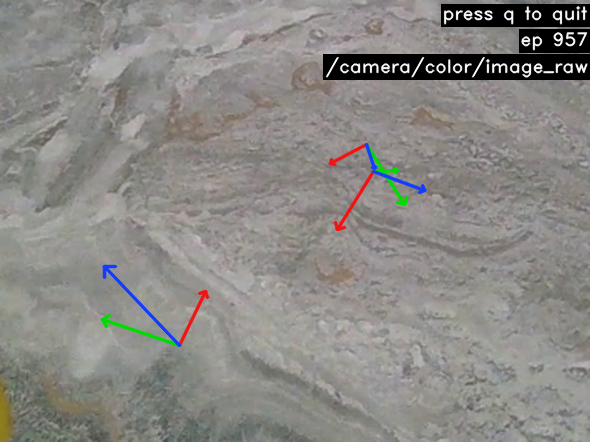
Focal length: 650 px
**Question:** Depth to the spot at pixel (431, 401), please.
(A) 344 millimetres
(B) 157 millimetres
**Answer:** B

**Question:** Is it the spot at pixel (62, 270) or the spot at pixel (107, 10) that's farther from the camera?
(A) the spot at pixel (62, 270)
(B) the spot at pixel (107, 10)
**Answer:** B

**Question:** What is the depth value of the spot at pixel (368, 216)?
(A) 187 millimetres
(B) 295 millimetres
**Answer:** A

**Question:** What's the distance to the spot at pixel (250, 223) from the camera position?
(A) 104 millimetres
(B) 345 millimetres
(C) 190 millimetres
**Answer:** C

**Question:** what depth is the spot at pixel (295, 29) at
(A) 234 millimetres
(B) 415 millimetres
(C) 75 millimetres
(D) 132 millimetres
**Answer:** A

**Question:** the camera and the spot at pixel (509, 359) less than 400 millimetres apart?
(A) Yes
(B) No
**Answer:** A

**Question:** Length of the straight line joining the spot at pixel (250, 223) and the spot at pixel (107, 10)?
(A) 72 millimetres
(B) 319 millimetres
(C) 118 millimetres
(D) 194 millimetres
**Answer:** C

